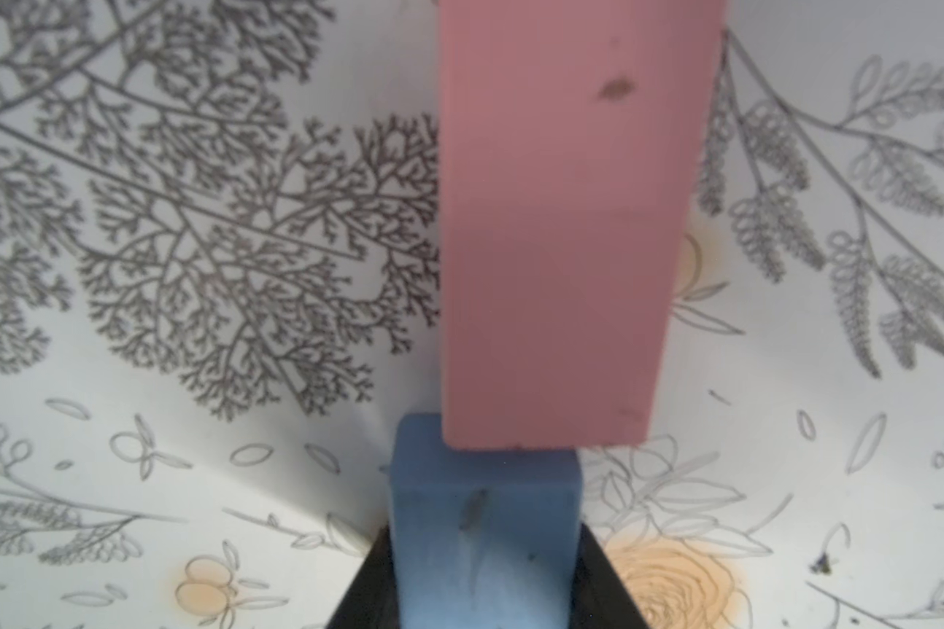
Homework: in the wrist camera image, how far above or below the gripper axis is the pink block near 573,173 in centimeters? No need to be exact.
up: 7 centimetres
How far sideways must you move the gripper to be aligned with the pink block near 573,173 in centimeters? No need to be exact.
right: 1 centimetre
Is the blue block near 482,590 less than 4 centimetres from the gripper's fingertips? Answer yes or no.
yes
